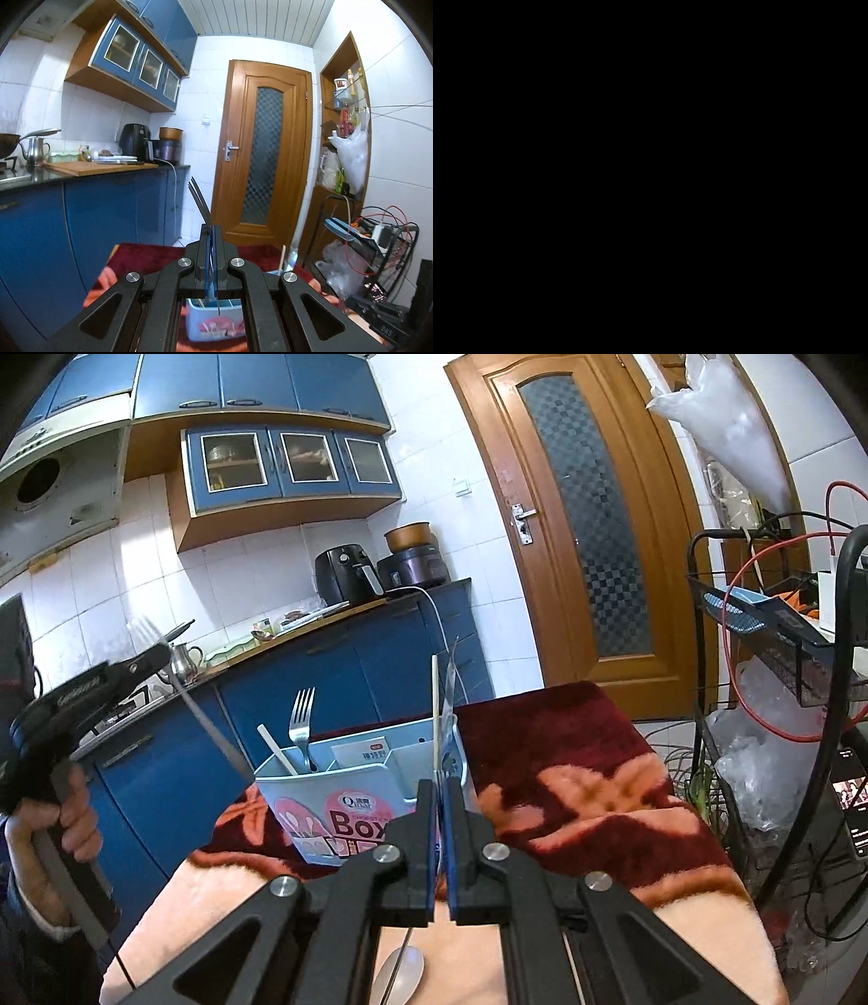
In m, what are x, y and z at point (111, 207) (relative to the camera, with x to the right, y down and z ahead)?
(-0.479, 0.103, 0.680)

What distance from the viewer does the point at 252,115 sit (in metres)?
1.359

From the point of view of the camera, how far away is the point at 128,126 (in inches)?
41.51

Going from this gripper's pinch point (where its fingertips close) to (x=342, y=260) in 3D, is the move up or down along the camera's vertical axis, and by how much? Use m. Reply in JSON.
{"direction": "down", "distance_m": 0.230}

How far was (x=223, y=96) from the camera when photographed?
4.732ft

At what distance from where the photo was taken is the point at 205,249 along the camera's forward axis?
92 millimetres

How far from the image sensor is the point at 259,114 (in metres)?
1.361

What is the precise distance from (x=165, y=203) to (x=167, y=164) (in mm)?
303

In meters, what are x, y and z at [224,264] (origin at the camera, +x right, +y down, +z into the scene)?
(0.006, 0.040, 0.079)

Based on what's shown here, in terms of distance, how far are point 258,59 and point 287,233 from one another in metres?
1.781

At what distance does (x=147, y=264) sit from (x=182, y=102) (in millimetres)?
1563

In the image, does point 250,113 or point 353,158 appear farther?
point 250,113

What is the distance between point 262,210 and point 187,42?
1.825m

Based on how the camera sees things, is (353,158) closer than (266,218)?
Yes

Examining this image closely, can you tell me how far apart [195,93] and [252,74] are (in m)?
0.604

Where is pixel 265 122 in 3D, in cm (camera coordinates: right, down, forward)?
(46.5, -56.1, 136.6)

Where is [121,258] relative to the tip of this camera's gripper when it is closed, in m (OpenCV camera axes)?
(-0.247, 0.162, 0.245)

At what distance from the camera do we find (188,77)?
1.480m

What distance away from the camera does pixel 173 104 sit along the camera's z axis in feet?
4.837

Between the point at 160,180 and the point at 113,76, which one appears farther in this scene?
the point at 160,180

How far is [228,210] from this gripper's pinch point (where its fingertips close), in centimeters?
139.2

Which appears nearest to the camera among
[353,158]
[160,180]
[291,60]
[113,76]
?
[353,158]

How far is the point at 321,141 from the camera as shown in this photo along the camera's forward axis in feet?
3.876

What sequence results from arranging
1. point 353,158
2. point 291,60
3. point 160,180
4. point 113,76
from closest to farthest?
point 353,158, point 113,76, point 160,180, point 291,60

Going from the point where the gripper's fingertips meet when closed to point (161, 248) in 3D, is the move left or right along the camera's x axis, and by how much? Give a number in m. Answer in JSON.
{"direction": "left", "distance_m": 0.157}

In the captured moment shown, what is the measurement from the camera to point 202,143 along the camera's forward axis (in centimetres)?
155.2

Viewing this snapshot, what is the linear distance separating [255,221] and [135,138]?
4.048ft
